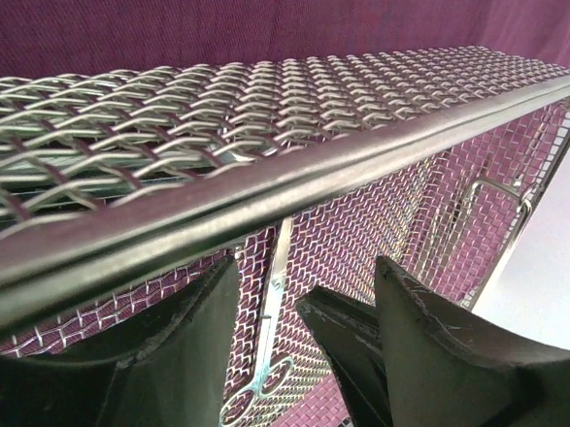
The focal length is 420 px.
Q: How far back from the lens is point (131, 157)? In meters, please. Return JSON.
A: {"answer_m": 0.048}
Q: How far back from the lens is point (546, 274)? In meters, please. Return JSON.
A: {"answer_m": 0.682}
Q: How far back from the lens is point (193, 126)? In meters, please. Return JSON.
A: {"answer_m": 0.060}
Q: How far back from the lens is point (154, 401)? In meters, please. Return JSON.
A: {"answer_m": 0.069}
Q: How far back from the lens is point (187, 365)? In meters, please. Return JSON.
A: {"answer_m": 0.086}
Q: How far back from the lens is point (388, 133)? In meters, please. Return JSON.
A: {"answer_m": 0.065}
